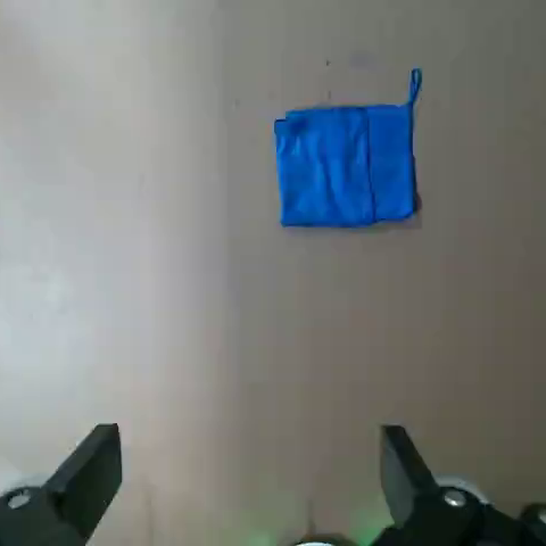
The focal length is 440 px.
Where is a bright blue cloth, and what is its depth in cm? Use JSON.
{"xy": [346, 164], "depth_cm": 55.4}
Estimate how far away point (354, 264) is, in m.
0.584
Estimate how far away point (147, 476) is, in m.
0.643
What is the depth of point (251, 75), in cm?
54.8
